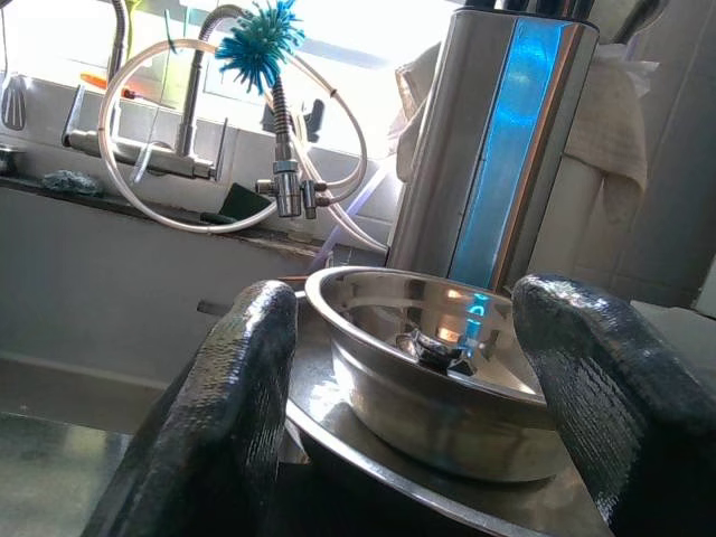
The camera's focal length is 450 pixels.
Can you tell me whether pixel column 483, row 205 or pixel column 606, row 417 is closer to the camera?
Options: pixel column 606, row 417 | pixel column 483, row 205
pixel column 606, row 417
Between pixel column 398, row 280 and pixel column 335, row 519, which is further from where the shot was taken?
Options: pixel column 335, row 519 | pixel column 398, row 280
pixel column 398, row 280
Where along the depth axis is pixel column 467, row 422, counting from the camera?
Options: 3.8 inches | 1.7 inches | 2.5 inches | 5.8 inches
5.8 inches
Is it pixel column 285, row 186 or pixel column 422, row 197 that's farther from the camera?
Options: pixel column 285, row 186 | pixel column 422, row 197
pixel column 285, row 186
